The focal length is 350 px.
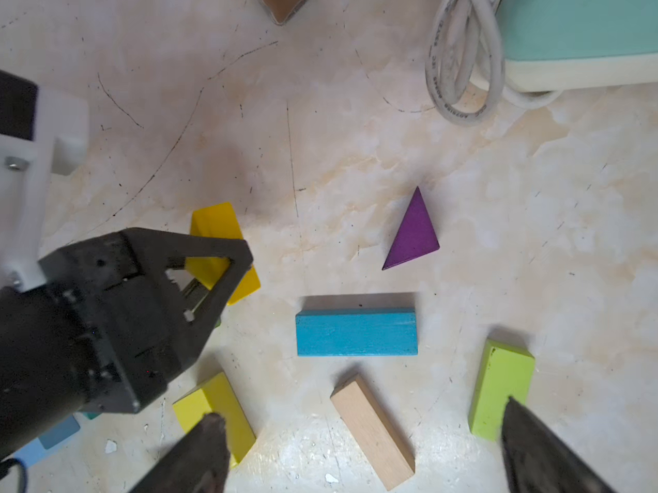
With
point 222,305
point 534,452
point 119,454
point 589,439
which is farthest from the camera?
point 119,454

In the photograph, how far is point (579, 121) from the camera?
22.3 centimetres

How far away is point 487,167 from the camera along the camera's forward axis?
9.47 inches

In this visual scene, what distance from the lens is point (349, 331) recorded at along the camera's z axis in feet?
0.842

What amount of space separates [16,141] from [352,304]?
0.205 metres

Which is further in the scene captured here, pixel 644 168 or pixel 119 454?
pixel 119 454

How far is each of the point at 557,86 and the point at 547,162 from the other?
4.8 centimetres

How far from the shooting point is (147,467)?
0.326 meters

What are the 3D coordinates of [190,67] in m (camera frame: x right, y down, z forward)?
(-0.113, -0.139, 0.299)

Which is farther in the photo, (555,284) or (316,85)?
(316,85)

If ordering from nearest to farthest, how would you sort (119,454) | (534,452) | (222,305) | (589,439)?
(534,452), (222,305), (589,439), (119,454)

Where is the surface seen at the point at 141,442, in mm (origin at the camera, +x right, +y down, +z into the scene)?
(-160, 158, 327)

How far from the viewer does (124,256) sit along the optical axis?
0.538ft

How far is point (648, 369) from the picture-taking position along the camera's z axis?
0.718ft

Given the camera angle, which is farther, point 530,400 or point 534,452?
point 530,400

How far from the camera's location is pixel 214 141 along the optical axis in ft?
0.972

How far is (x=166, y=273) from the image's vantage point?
0.176m

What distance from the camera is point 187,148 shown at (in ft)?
0.994

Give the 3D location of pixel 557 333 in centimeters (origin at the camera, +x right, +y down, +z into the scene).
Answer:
(16.3, 5.8, 23.3)

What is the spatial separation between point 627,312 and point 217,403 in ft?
0.995

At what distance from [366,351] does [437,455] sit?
0.306ft

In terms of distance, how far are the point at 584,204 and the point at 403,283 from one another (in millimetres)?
137

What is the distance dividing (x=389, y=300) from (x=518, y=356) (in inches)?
3.78
